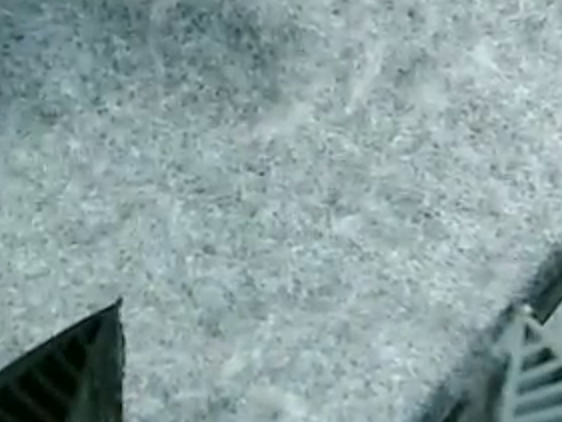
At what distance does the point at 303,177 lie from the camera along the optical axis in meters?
0.226

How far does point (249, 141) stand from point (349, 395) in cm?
6.6

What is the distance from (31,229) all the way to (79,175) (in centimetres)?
1.7

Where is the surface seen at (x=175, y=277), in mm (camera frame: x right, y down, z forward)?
(-26, 16, 217)

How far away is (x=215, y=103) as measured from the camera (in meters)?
0.221

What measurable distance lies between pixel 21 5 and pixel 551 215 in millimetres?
141

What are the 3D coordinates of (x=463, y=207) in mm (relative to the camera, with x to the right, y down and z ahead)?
(45, -1, 233)

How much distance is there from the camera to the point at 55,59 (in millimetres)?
212

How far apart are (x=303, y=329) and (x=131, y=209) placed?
5.1cm

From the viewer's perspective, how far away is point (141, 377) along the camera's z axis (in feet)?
0.697

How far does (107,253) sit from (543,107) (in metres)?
0.116

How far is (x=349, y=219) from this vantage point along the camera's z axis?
227 mm

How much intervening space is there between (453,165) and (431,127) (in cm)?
1.1

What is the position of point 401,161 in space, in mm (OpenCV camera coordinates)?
(30, -12, 231)

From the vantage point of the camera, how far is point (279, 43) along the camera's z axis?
0.738 ft

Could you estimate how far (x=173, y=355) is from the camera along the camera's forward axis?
214mm

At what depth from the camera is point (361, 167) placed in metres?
0.229

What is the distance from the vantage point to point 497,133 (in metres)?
0.235
